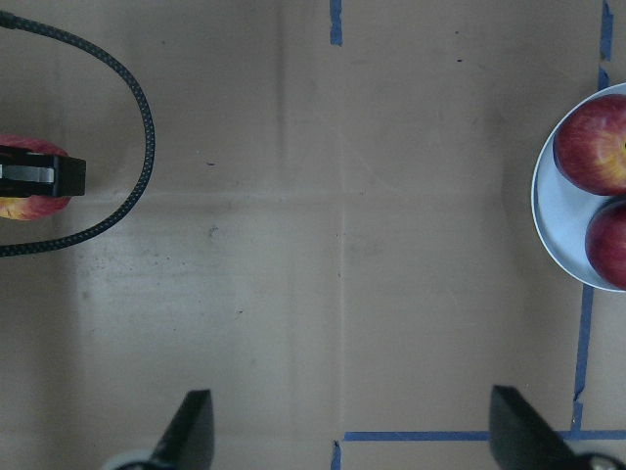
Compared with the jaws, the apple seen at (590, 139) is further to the right in the image.
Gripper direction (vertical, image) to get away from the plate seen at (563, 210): down.
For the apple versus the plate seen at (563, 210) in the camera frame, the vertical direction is up.
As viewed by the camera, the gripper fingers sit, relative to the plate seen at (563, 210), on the left.
